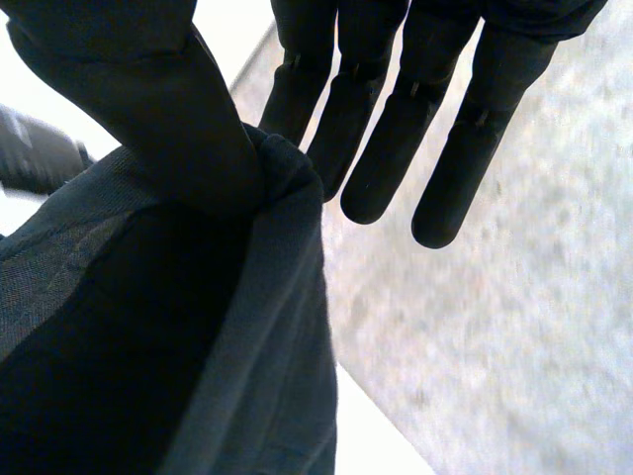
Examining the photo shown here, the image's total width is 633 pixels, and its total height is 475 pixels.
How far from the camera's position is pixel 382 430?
25.75 inches

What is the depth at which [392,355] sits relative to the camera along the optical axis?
2.234ft

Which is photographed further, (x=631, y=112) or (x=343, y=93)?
(x=631, y=112)

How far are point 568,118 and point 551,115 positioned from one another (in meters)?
0.022

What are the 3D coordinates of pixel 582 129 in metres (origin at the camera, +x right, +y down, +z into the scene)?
(0.380, -0.148, 0.545)

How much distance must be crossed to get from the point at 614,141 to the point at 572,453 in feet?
1.421

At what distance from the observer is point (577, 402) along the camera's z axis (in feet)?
1.757

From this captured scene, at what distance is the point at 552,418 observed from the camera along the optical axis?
1.805 ft

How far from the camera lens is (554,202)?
560 millimetres

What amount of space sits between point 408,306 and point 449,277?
0.085m

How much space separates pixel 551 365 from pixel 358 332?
12.00 inches

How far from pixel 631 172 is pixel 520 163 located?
13.3 cm

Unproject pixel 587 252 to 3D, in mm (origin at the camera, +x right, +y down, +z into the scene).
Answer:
(383, 26, 538)

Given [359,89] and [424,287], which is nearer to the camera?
[359,89]

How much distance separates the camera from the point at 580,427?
1.744 feet

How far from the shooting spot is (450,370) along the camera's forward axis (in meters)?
0.628

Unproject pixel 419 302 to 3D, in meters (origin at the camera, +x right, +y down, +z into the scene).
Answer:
(0.181, 0.115, 0.660)

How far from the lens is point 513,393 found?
57.8 cm

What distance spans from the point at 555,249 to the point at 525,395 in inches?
8.60

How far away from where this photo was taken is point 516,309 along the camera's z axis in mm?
583

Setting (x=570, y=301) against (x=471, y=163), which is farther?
(x=570, y=301)
